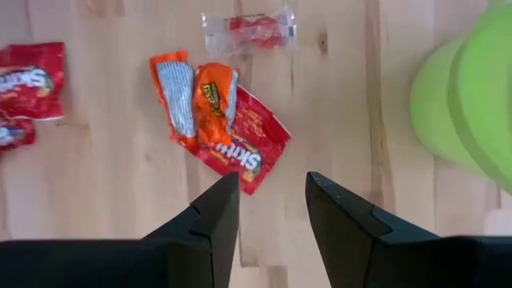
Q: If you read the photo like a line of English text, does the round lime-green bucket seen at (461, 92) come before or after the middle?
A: after
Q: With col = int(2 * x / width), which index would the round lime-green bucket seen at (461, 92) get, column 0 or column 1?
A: column 1
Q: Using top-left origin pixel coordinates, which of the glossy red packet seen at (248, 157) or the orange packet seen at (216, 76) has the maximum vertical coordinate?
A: the glossy red packet
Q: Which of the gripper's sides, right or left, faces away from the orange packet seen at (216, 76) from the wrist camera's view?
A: right
